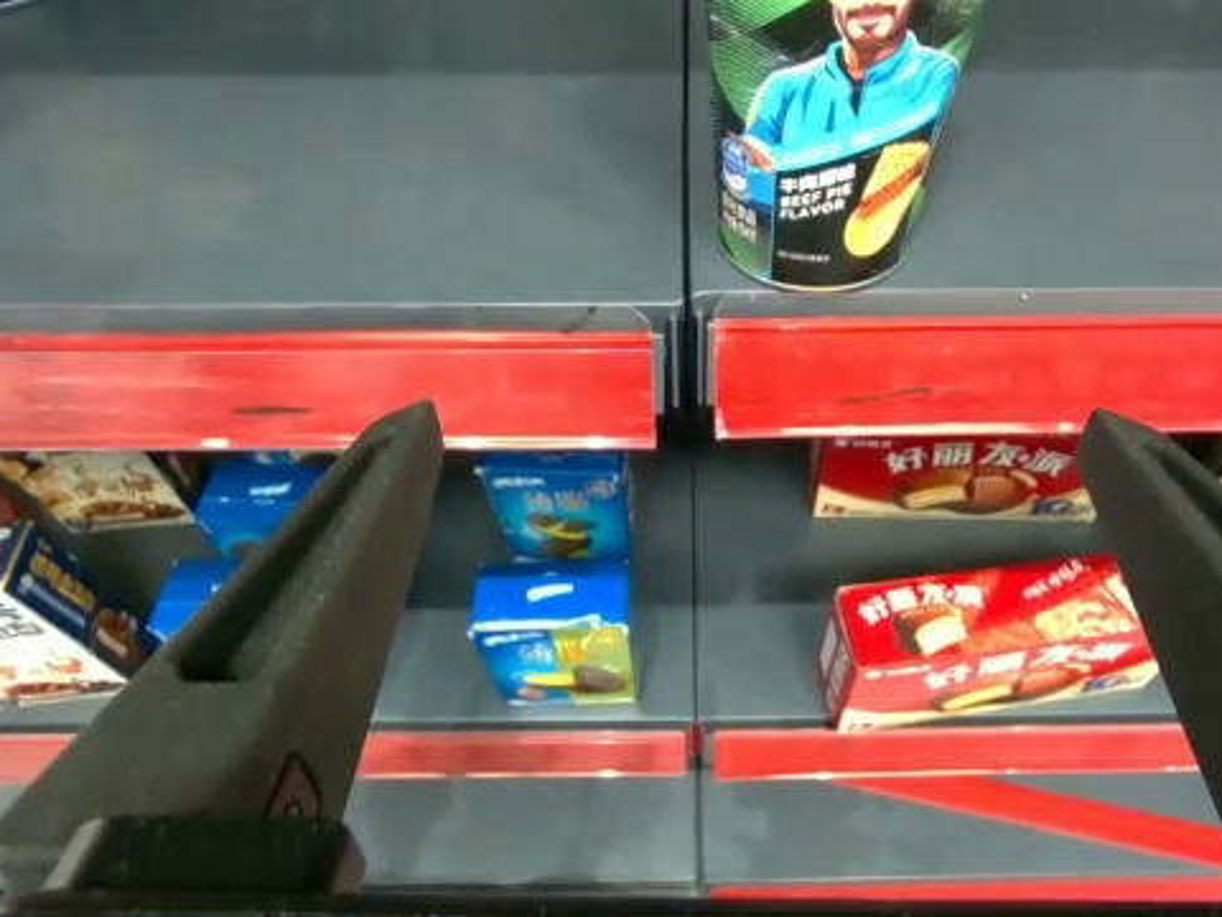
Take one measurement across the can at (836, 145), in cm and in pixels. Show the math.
True size ≈ 6.6 cm
Edge pixels: (719, 145), (935, 145)
Size in the image = 935 - 719 = 216 px
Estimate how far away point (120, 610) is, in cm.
59.0
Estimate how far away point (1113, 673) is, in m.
0.602
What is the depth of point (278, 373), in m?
0.276
